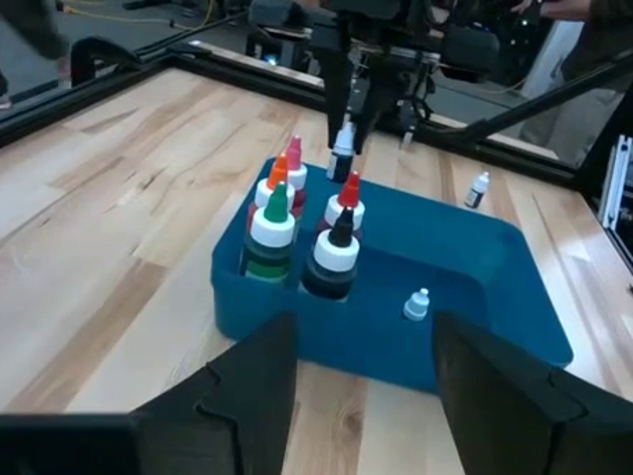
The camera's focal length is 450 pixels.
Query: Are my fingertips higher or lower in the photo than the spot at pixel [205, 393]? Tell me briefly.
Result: In the photo, the fingertips appear higher than the spot at pixel [205, 393].
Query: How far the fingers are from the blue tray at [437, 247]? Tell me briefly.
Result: I'd put it at 14.5 in.
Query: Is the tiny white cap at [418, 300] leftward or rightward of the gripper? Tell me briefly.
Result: It's right for the tiny white cap at [418, 300].
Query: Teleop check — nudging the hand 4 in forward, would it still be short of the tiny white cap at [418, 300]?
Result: Yes
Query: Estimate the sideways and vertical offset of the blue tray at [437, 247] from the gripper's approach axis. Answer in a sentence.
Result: It's 4.0 in right and 3.8 in down in the gripper's frame.
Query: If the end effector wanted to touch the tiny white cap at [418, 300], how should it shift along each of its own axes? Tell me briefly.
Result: Go 2.3 in right, 3.8 in down and 8.7 in forward.
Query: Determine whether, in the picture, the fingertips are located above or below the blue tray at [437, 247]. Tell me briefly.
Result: The fingertips appear below the blue tray at [437, 247] in the picture.
